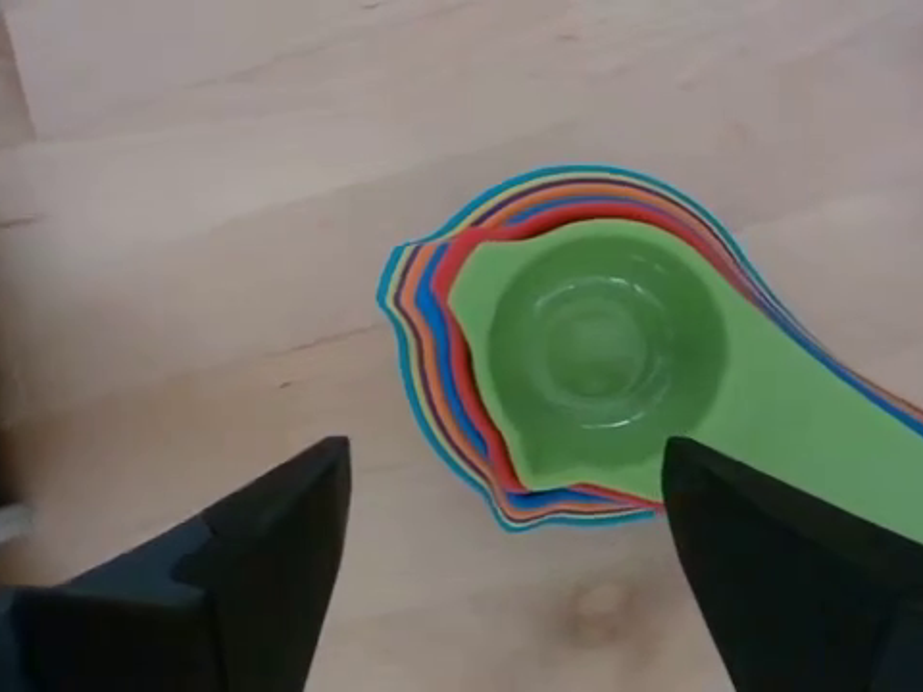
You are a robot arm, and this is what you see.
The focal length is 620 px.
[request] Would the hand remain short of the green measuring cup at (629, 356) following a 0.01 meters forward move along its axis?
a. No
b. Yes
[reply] b
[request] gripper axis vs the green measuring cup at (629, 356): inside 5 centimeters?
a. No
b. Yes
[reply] b
